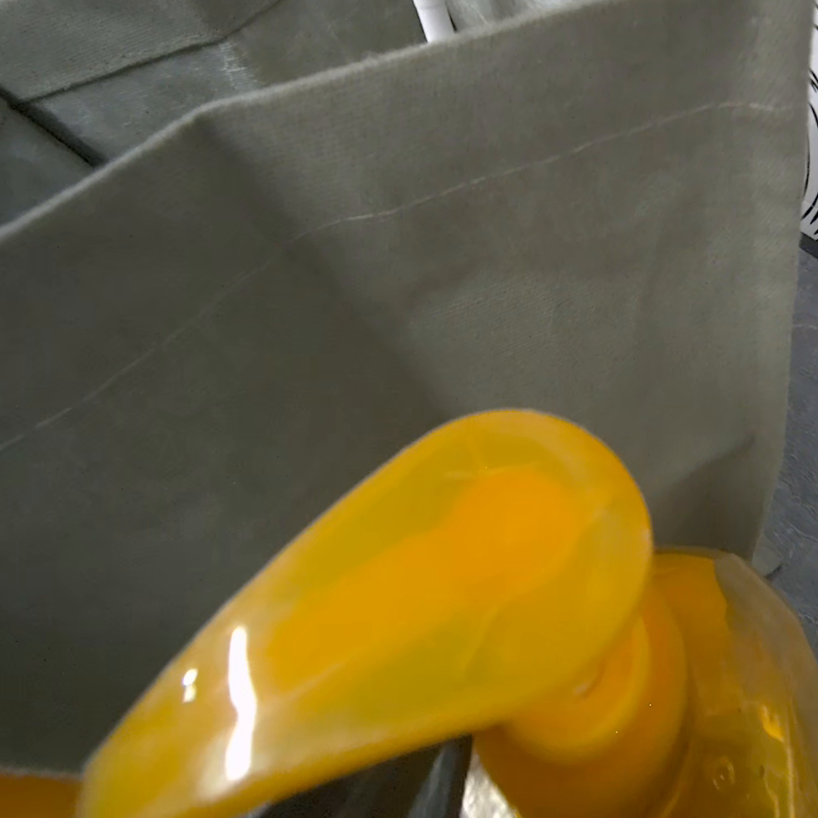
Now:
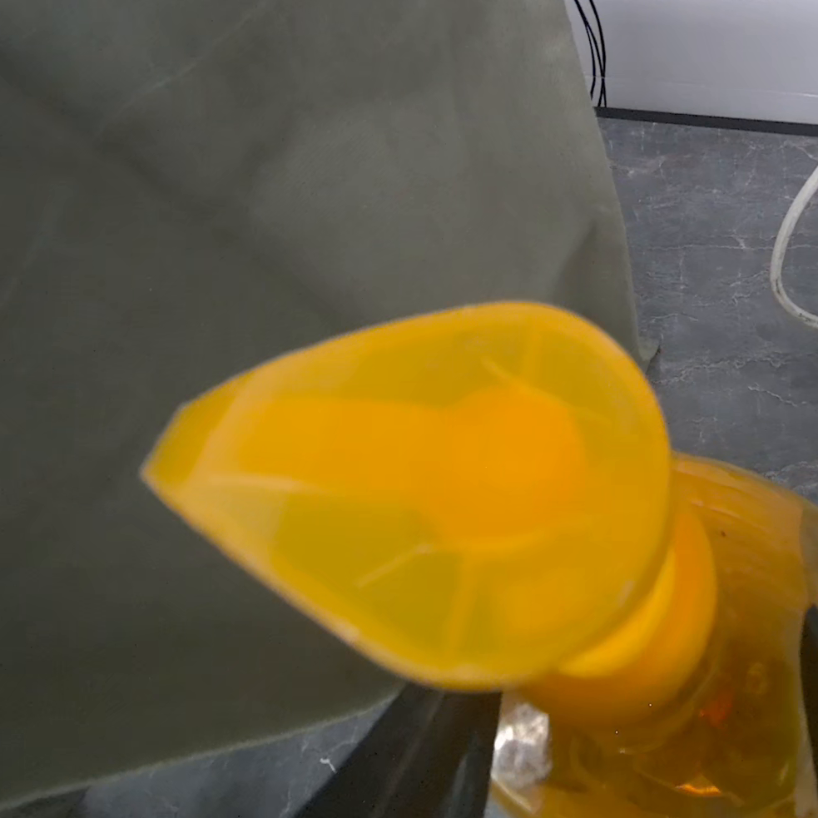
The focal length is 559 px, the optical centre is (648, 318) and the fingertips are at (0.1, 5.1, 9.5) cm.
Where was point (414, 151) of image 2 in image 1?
[580, 323]
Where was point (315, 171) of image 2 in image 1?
[477, 311]
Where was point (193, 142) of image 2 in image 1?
[373, 264]
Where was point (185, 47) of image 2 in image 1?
[393, 196]
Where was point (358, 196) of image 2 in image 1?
[508, 342]
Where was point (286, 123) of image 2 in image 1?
[465, 268]
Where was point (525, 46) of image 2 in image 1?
[738, 275]
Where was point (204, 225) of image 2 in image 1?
[358, 322]
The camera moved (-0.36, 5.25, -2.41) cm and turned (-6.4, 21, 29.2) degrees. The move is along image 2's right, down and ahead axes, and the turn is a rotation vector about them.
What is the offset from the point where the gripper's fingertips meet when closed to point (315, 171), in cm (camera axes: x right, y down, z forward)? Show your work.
Same point in image 1: (477, 311)
Lens distortion: small
Without the rotation = (477, 311) rotated by (6.4, -21, -29.2) degrees = (229, 403)
Parallax in y = 403 − 171 = 232 px
Pixels from centre = 403 − 318 = 85 px
Depth = (focal length × move down − pixels from centre × move ahead) ÷ parallax = (559 × 5.25 − 85 × (-2.41)) ÷ 232 = (2934.75 − (-204.85)) ÷ 232 = 3139.6 ÷ 232 = 13.5 cm
Right of the camera ≈ -8.0 cm
Down from the camera ≈ -3.3 cm
Offset = (right, down, depth) − fingertips = (-8.0, -3.3, 13.5) − (0.1, 5.1, 9.5) = (-8.1, -8.4, 4.0) cm
Would closing now pinch that exact spot? no
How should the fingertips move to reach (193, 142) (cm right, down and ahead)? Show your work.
Same point in image 1: (373, 264)
Lens distortion: small
Without the rotation = (373, 264) rotated by (6.4, -21, -29.2) degrees = (47, 426)
Parallax in y = 426 − 142 = 284 px
Pixels from centre = 426 − 318 = 108 px
Depth = (focal length × move down − pixels from centre × move ahead) ÷ parallax = (559 × 5.25 − 108 × (-2.41)) ÷ 284 = (2934.75 − (-260.28)) ÷ 284 = 3195.03 ÷ 284 = 11.3 cm
Right of the camera ≈ -9.2 cm
Down from the camera ≈ -3.3 cm
Offset = (right, down, depth) − fingertips = (-9.2, -3.3, 11.3) − (0.1, 5.1, 9.5) = (-9.3, -8.4, 1.8) cm
Would closing now pinch that exact spot? no
